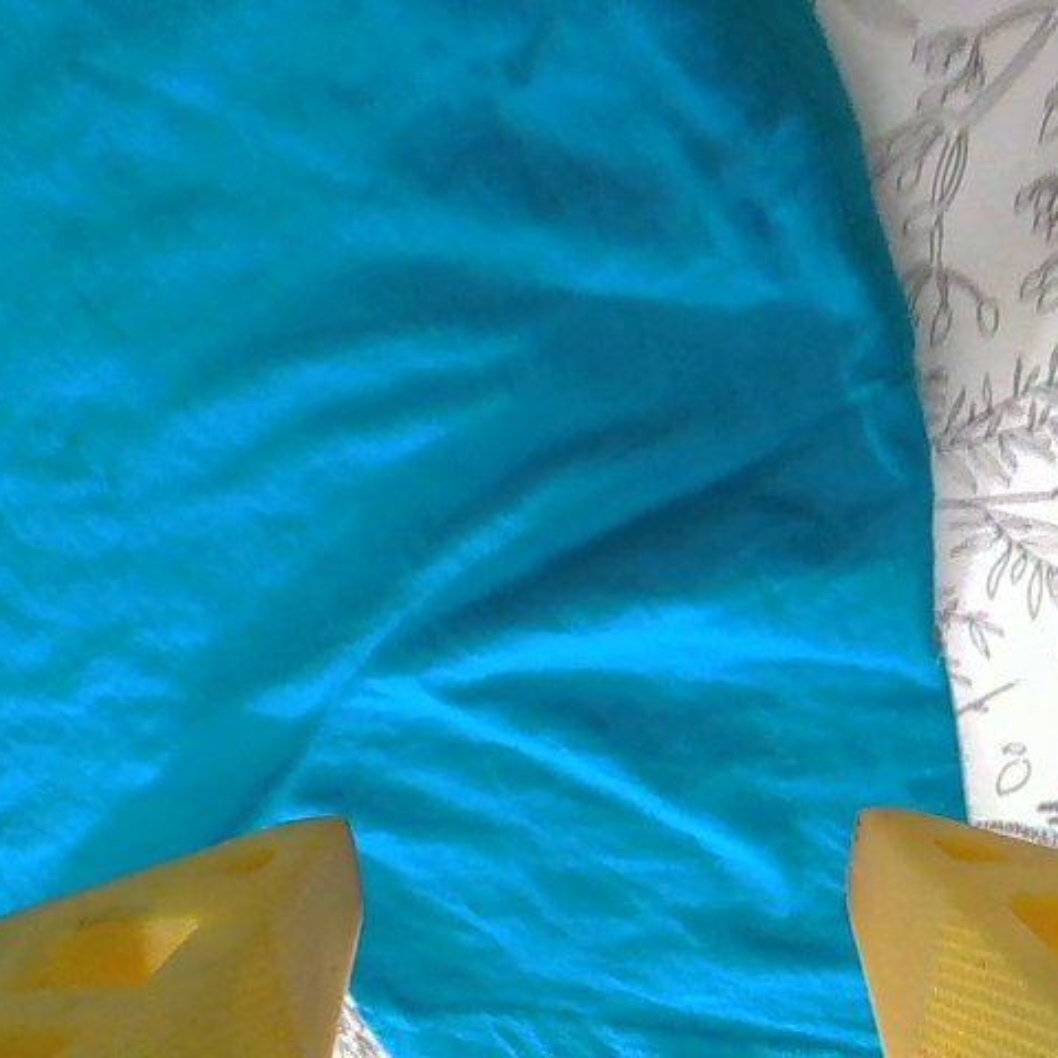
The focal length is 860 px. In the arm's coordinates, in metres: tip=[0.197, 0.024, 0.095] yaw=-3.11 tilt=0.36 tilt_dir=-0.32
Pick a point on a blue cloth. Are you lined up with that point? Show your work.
Blue cloth: pixel (404, 417)
Going straight down, the gripper lands at: (739, 583)
Offset right in the image: about -0.071 m
Offset up in the image: about 0.029 m
Image right, in the arm's axes = (cos(yaw), sin(yaw)) = (cos(-3.11), sin(-3.11)) = (-1.000, -0.032)
Image up, in the arm's axes = (-sin(yaw), cos(yaw)) = (0.032, -1.000)
Move = offset right * image right + offset up * image up = -0.071 * (-1.000, -0.032) + 0.029 * (0.032, -1.000) = (0.072, -0.027) m
Goal = tip + move = (0.197, 0.024) + (0.072, -0.027) = (0.269, -0.003) m
Distance to move = sqrt(0.072^2 + (-0.027)^2) = 0.077 m
Lined up (within 0.02 m)? 0.077 >= 0.02, so no
